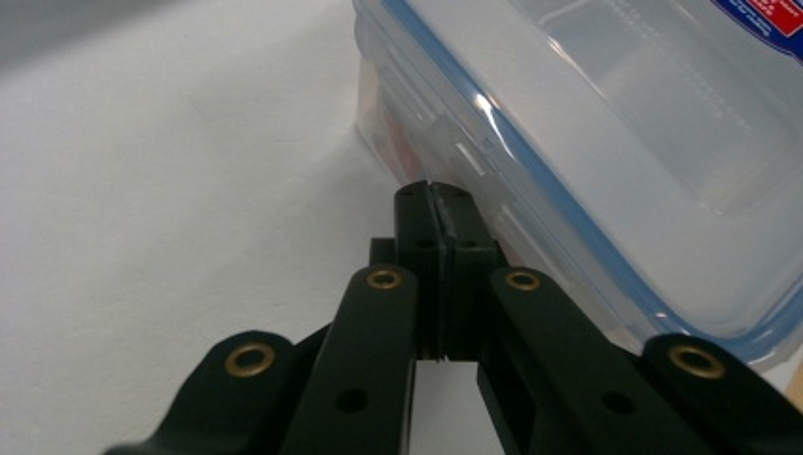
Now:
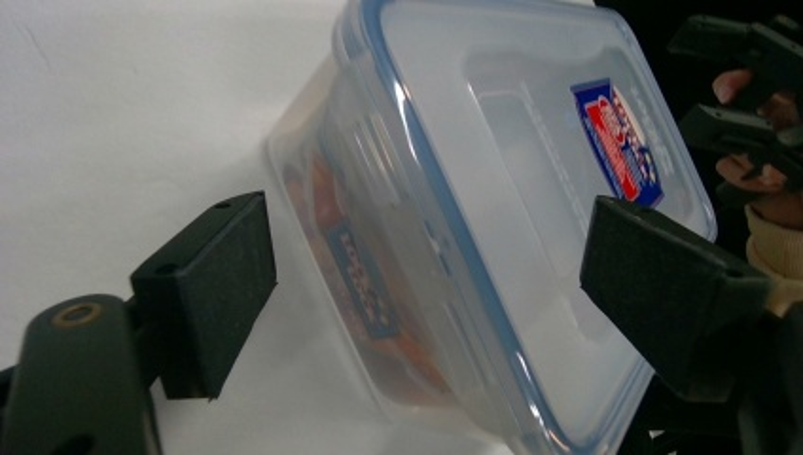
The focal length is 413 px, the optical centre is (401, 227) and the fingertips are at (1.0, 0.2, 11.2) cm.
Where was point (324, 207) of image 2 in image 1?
[406, 157]
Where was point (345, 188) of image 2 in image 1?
[407, 130]
